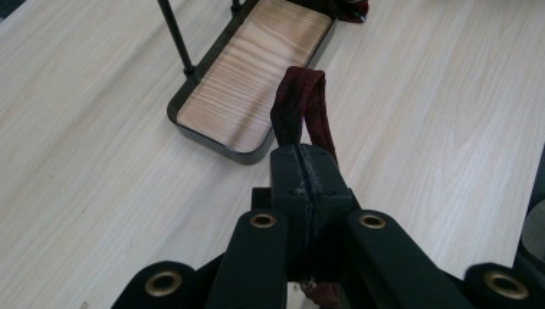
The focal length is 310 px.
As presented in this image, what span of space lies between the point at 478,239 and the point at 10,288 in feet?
1.29

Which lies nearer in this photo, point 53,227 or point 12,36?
point 53,227

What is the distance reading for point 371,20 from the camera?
357 millimetres

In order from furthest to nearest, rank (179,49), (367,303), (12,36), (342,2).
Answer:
(12,36) → (342,2) → (179,49) → (367,303)

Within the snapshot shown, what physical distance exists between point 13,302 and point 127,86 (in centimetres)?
21.8

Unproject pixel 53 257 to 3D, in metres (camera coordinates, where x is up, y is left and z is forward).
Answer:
(-0.090, 0.190, 0.268)

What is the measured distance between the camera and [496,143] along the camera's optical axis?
0.961 feet

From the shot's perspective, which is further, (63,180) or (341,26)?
(341,26)

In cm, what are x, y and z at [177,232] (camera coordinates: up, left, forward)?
(-6.8, 8.3, 27.3)

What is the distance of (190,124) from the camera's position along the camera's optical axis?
302 millimetres

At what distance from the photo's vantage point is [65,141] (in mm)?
311

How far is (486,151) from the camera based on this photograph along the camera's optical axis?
29.0cm

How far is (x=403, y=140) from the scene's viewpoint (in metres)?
0.30

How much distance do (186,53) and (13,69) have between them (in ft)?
0.75

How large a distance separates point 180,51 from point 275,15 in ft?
0.44

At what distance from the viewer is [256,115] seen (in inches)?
11.97

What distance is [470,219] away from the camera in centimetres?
26.8

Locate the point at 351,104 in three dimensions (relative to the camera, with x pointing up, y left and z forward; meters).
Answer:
(0.051, -0.080, 0.316)

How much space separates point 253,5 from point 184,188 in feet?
0.73

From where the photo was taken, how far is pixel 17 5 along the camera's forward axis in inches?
52.65

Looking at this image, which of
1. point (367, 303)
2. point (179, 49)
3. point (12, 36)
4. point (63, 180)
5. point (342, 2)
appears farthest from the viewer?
point (12, 36)

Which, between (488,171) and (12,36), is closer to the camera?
(488,171)

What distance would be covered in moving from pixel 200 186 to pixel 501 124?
293mm
